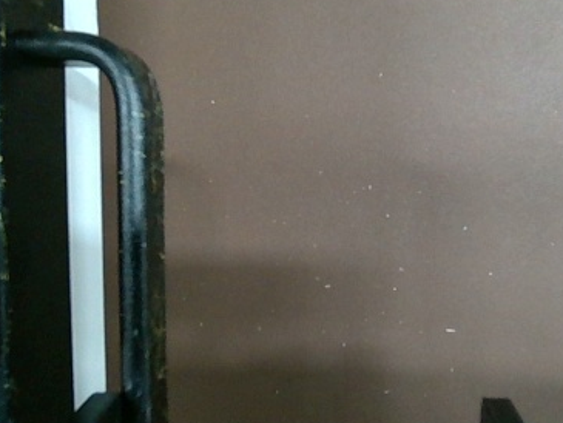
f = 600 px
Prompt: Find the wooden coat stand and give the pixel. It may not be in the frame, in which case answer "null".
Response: null

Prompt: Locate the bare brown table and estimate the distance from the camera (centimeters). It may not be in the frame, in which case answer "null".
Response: 492,107, 27.1 centimeters

